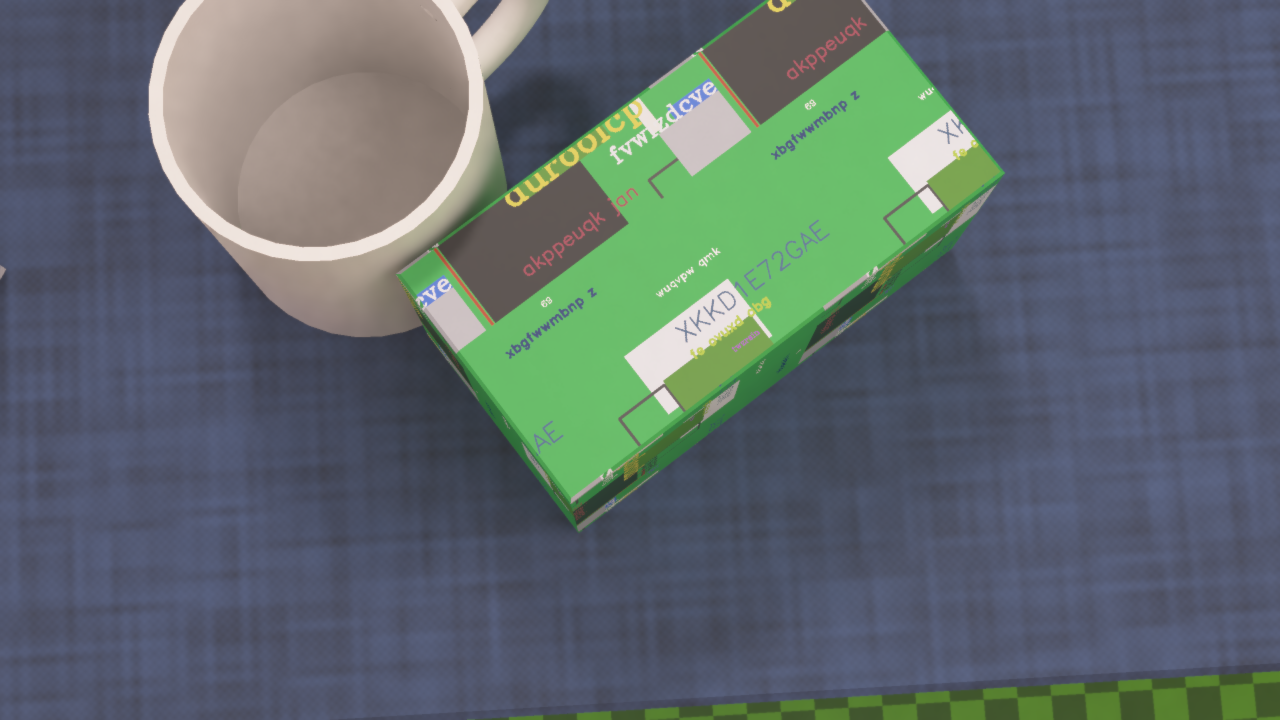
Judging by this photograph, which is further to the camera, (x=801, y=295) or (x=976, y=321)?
(x=976, y=321)

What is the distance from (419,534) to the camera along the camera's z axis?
1.783ft

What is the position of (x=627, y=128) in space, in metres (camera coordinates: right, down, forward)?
(-0.003, -0.051, 0.478)

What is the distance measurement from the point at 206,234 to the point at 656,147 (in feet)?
0.458

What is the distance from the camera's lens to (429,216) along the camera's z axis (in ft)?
1.511

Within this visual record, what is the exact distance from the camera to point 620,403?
46.8cm

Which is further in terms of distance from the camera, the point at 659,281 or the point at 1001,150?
the point at 1001,150

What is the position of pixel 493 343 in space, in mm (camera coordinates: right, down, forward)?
(-32, -4, 470)

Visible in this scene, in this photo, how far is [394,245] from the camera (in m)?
0.463

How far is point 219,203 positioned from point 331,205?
0.126ft

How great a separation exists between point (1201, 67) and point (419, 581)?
241 millimetres

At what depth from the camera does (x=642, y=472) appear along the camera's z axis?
51.6cm

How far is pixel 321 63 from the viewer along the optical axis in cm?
54.5

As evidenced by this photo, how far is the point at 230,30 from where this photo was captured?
0.492 meters

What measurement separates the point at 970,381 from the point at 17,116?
0.254 metres

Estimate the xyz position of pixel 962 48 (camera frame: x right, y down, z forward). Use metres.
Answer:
(0.084, -0.081, 0.564)

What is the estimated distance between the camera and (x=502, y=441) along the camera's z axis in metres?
0.547

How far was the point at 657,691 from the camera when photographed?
53.8cm

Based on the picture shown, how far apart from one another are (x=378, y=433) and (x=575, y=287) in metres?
0.098

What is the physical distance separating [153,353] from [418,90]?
0.095 m
